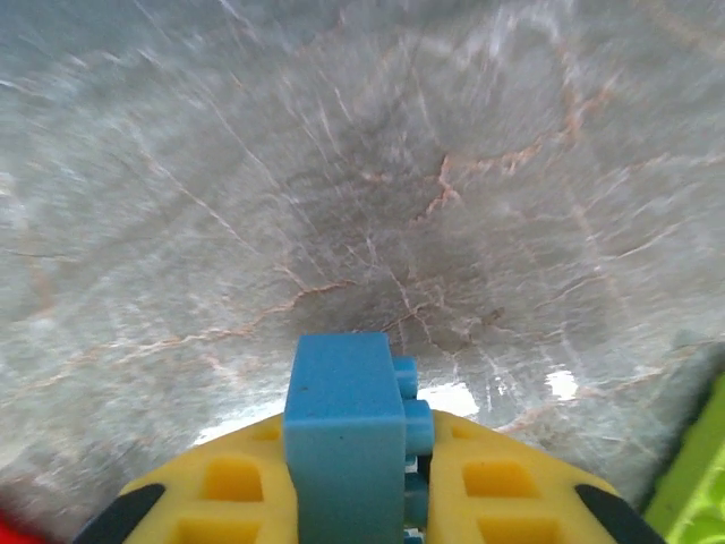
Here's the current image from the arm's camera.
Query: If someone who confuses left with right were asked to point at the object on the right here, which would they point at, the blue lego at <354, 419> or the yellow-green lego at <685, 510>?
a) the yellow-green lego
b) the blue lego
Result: b) the blue lego
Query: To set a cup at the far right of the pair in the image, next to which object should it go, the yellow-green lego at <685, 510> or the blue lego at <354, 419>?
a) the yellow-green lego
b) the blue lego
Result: a) the yellow-green lego
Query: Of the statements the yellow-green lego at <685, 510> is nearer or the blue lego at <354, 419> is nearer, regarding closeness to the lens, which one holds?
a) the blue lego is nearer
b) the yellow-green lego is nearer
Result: a) the blue lego is nearer
